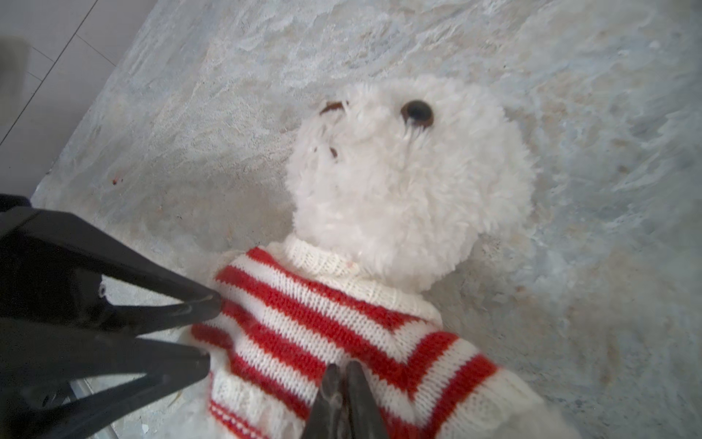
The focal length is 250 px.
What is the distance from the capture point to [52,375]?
74 millimetres

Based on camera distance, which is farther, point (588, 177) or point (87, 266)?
point (588, 177)

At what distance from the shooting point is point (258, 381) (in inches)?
4.01

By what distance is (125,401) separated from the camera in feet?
0.31

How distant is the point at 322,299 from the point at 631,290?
6.78 inches

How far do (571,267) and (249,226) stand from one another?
247 mm

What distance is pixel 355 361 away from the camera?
0.304 ft

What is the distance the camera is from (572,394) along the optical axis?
0.13m

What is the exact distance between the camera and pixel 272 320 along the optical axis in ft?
0.36

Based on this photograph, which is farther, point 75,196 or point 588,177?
point 75,196

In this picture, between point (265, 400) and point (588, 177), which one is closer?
point (265, 400)

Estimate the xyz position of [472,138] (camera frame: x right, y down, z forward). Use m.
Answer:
(0.066, -0.045, 0.121)

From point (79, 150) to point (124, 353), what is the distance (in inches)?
19.67

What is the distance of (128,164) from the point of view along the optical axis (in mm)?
344

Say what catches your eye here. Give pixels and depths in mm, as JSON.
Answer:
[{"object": "red-and-white striped sweater", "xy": [323, 315], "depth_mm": 105}]

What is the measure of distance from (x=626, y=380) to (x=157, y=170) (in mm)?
451

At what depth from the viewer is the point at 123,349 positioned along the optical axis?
0.09 m

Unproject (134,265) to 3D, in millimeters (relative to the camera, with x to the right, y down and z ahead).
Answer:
(-92, 12, 112)
